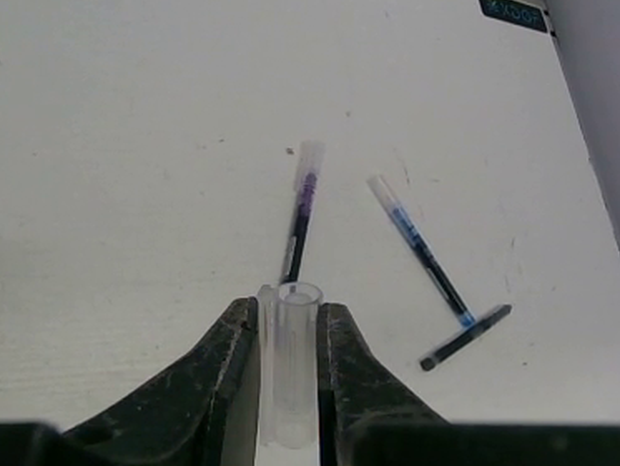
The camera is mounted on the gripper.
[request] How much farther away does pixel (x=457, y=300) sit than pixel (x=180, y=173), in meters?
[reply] 0.086
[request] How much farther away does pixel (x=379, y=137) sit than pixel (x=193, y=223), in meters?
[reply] 0.116
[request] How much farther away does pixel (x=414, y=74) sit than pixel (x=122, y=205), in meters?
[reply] 0.190
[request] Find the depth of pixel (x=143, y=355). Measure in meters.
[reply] 0.383
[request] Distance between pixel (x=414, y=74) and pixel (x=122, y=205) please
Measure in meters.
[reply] 0.312
